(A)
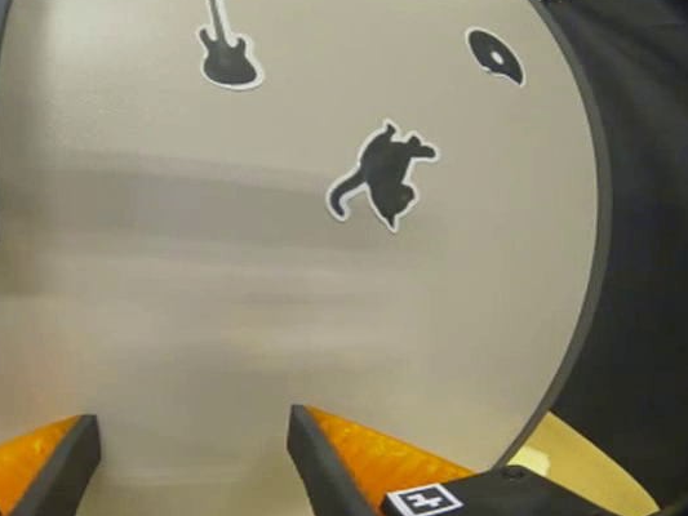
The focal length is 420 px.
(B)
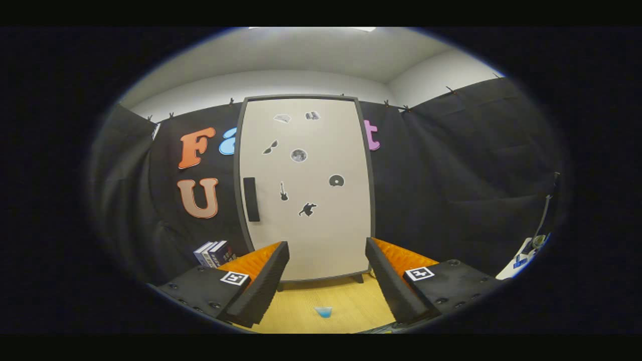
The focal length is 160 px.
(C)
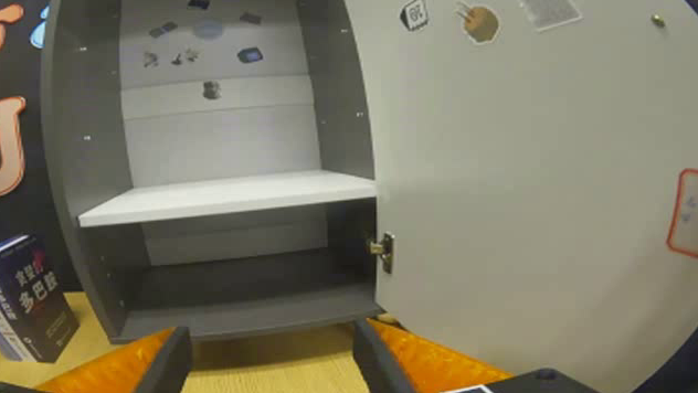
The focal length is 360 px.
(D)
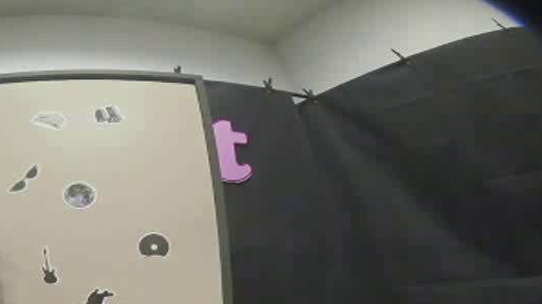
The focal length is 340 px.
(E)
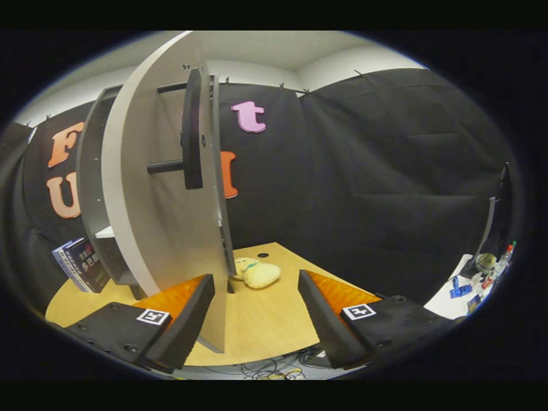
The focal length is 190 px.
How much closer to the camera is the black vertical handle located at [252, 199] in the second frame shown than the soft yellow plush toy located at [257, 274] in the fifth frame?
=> 258 millimetres
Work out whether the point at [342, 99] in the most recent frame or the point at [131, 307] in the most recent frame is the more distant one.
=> the point at [342, 99] in the most recent frame
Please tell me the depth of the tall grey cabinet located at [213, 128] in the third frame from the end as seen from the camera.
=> 630 millimetres
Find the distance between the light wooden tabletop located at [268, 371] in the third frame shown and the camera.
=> 496 millimetres
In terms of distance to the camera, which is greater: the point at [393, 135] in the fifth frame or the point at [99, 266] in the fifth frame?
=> the point at [393, 135] in the fifth frame
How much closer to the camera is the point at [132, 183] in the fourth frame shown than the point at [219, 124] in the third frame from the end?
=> 195 millimetres
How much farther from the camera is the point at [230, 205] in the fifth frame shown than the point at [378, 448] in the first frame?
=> 920 millimetres
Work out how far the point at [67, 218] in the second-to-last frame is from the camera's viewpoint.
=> 370 millimetres
